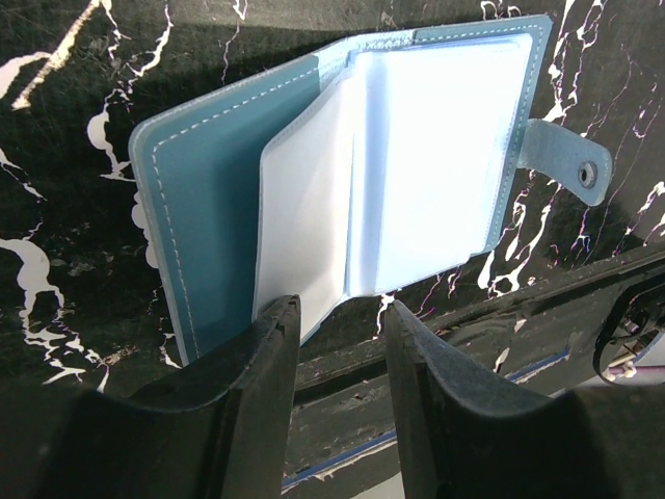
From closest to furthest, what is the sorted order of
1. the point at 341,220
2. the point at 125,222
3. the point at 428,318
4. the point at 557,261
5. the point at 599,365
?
the point at 125,222 < the point at 341,220 < the point at 428,318 < the point at 557,261 < the point at 599,365

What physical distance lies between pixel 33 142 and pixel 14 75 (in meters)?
0.016

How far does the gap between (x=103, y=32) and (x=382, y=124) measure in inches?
3.18

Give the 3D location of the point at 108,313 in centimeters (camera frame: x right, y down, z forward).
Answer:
(-7.2, 2.1, 14.6)

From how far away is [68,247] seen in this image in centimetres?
12.9

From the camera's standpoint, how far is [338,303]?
0.187m

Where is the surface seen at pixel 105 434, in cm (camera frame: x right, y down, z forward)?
(-1.9, 1.6, 3.8)

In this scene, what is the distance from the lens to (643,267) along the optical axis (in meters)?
0.355

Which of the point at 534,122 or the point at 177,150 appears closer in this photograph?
the point at 177,150

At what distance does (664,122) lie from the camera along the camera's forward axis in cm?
24.3

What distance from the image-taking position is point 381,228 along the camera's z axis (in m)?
0.170

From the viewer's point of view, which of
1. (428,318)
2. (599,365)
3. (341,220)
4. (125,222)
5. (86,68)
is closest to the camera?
(86,68)

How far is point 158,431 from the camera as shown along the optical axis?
4.6 cm

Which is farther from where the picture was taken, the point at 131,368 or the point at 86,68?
the point at 131,368

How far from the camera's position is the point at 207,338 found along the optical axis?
0.151 metres

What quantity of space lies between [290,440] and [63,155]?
0.185 meters

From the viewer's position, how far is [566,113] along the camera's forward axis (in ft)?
0.654

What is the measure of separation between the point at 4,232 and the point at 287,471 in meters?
0.199

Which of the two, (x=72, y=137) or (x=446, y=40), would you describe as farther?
(x=446, y=40)

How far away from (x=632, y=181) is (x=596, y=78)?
3.80 inches

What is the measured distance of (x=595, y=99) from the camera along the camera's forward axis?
0.667ft

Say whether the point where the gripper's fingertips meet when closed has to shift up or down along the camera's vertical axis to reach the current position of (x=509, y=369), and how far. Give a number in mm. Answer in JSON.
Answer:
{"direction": "down", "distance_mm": 71}

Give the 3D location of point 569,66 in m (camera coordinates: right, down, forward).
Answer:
(0.099, -0.077, 0.184)

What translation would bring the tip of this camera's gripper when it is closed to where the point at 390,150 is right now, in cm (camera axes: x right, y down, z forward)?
(1.7, -5.3, 0.2)

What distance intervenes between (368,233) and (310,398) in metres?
0.108

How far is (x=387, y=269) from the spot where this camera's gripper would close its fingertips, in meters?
0.040

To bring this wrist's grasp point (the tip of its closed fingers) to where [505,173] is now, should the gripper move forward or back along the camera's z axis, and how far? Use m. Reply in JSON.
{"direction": "forward", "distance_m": 0.040}
